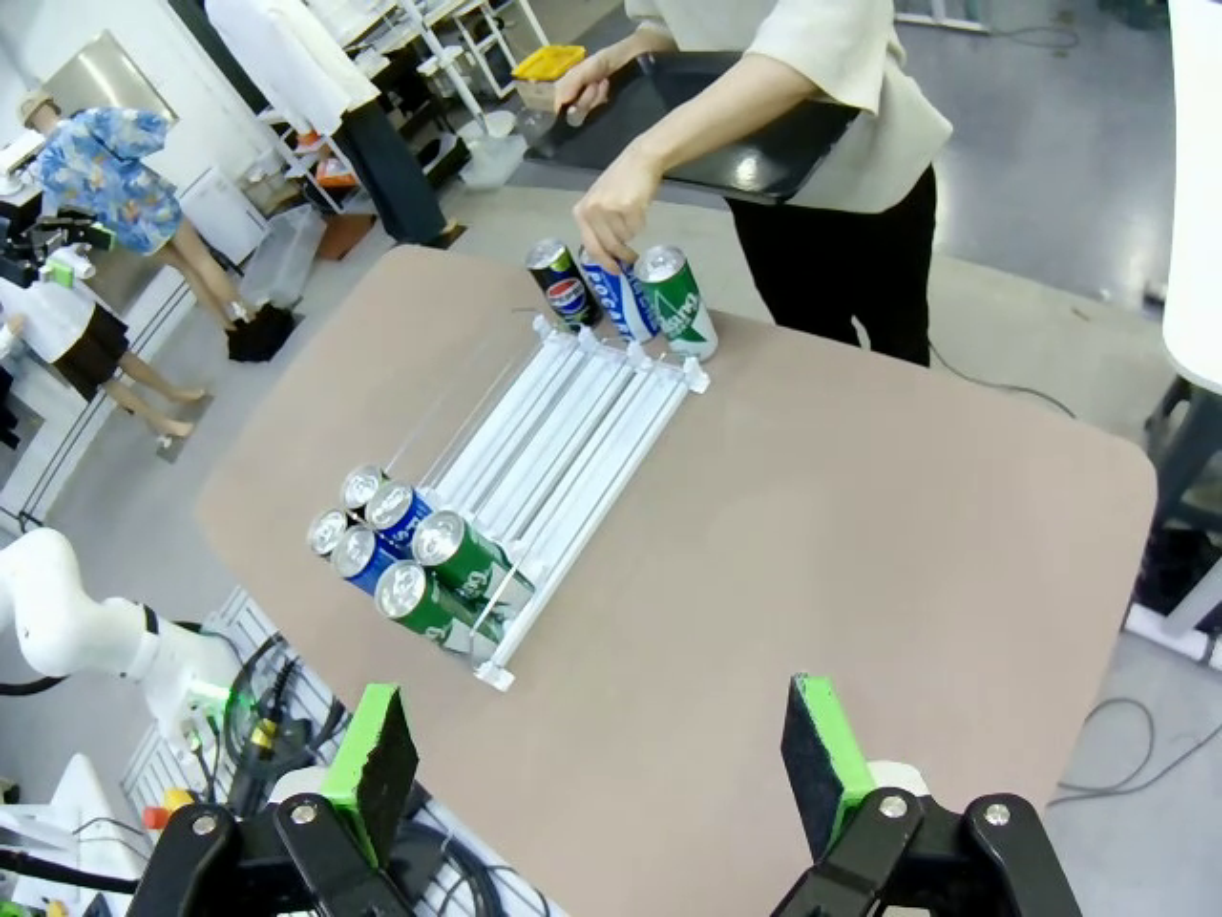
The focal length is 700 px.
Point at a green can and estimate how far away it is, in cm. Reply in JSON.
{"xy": [472, 564], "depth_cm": 57.8}
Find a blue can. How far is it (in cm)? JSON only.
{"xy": [396, 507], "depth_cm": 60.6}
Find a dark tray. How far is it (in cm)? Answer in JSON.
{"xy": [770, 163], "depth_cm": 63.8}
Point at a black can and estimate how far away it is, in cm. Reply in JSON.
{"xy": [548, 262], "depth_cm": 75.2}
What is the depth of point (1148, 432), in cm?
129.5
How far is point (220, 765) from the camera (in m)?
0.861
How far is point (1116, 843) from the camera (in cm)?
95.1
